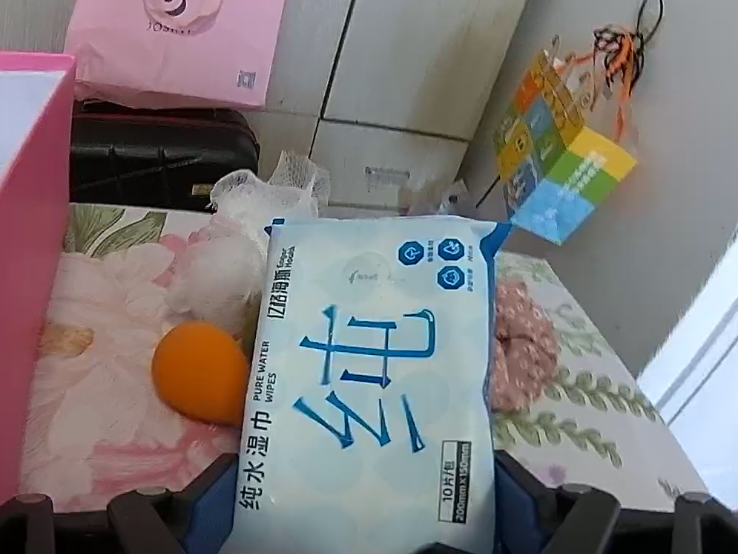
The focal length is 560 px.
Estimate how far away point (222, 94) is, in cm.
74.5
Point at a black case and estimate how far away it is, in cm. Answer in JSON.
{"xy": [145, 159], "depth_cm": 71.7}
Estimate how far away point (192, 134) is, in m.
0.761
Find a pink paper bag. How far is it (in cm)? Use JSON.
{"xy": [173, 21], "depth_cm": 68.3}
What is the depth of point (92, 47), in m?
0.653
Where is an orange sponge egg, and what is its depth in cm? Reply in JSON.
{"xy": [198, 363], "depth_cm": 22.6}
